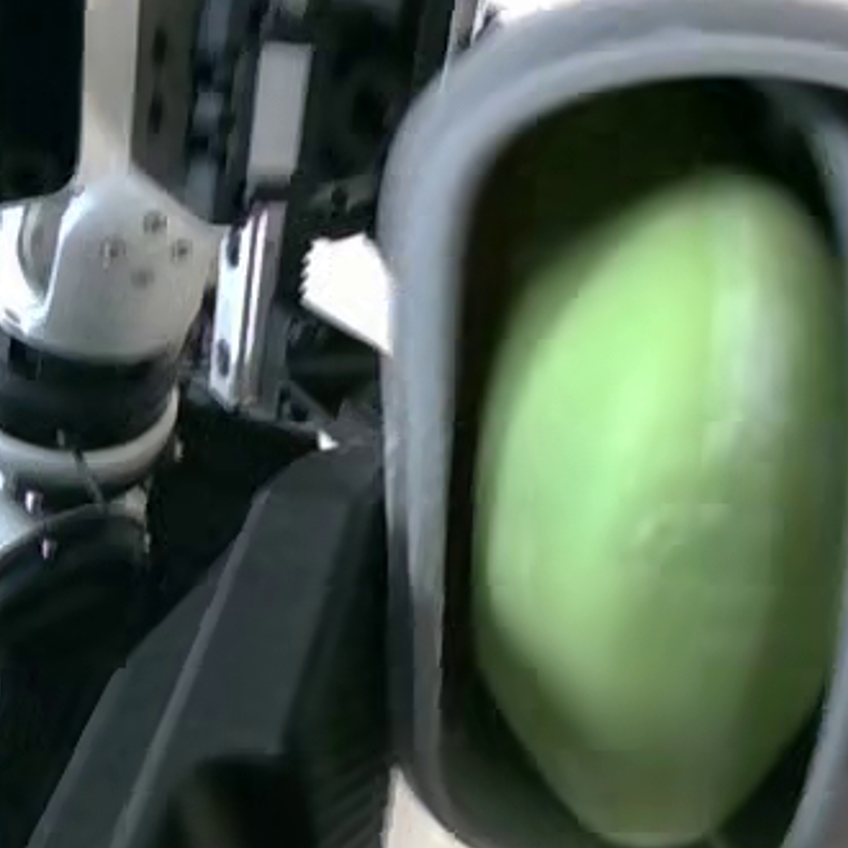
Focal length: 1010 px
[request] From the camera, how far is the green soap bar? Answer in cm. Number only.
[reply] 5.7
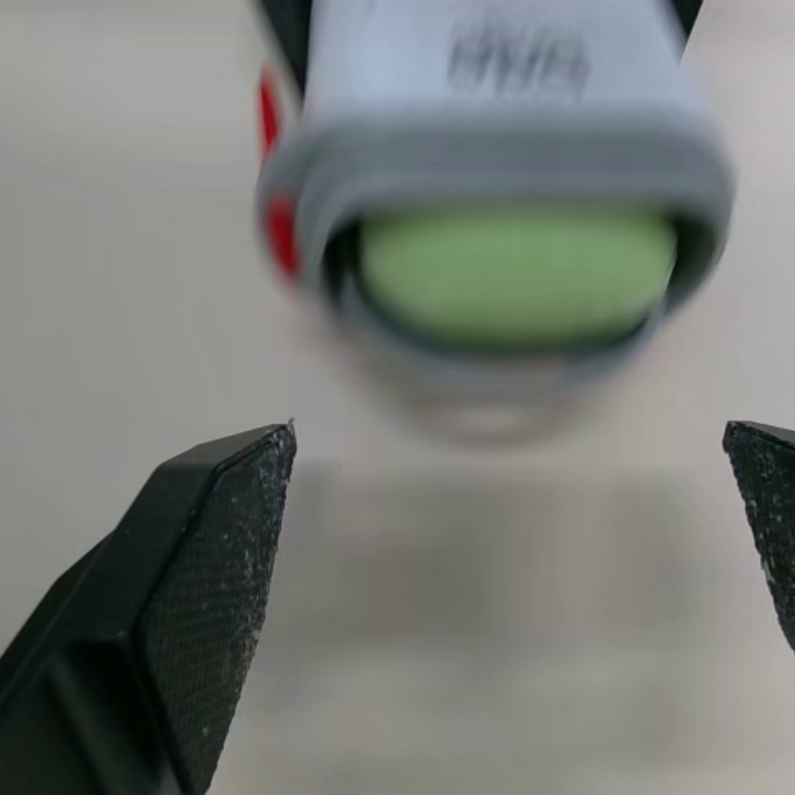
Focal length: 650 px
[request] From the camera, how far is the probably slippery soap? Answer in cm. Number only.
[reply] 9.4
